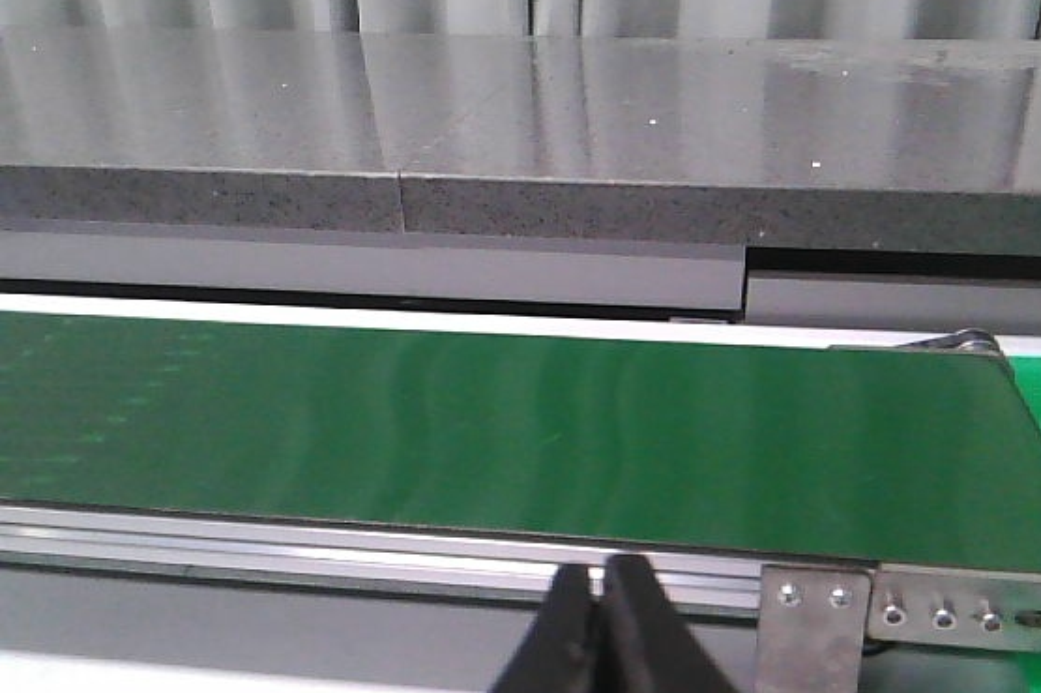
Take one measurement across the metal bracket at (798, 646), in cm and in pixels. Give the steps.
Physical span: about 3.3 cm
Endpoints: (757, 644), (859, 650)
Apparent span = sqrt((859 - 757)^2 + (650 - 644)^2) = 102 px
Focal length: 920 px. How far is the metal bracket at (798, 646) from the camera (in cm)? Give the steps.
Distance from the camera = focal length * physical span / apparent span = 920 * 3.3 / 102 = 29.8 cm
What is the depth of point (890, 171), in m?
0.584
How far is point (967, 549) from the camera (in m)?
0.294
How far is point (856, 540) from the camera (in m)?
0.300
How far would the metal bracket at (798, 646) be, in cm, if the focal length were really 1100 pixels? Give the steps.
Distance from the camera = focal length * physical span / apparent span = 1100 * 3.3 / 102 = 35.6 cm
